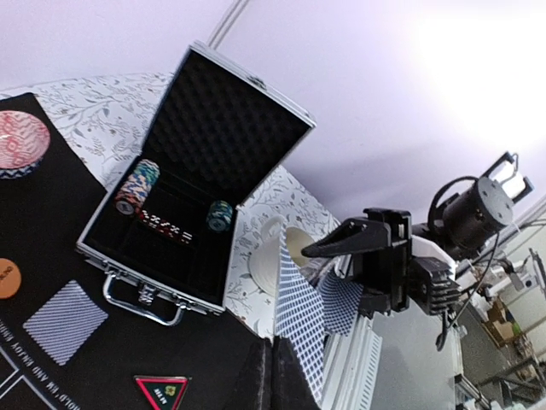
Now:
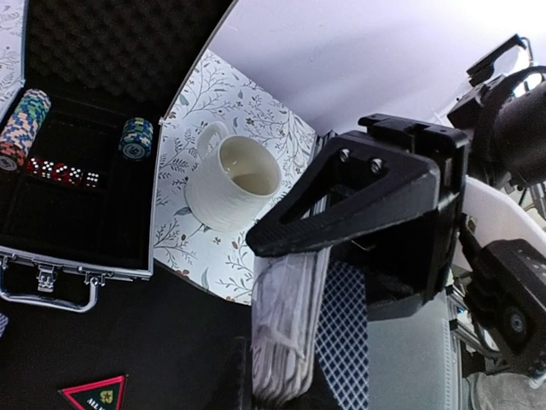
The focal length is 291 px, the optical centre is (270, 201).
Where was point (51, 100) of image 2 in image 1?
[160, 172]
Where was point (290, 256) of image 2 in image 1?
moved
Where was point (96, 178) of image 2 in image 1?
[190, 237]
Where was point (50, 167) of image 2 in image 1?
[157, 221]
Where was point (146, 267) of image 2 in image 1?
[220, 304]
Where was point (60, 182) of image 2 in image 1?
[162, 233]
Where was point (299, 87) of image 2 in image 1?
[340, 194]
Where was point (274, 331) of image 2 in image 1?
moved
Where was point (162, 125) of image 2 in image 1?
[238, 210]
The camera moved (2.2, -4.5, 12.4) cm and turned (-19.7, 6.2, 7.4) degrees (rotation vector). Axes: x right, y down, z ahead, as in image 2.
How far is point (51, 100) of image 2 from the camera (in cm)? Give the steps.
Same point in image 1: (160, 172)
Lens distortion: too large to triangulate
Depth by eye ≈ 26.2 cm
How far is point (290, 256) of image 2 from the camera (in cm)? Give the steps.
Same point in image 1: it moved, so can't triangulate
Depth by eye ≈ 10.2 cm
